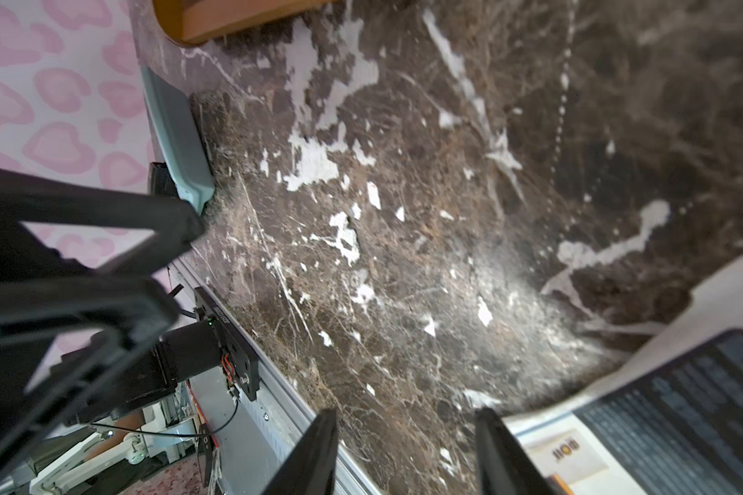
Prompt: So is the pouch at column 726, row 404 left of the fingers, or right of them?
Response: I'm going with right.

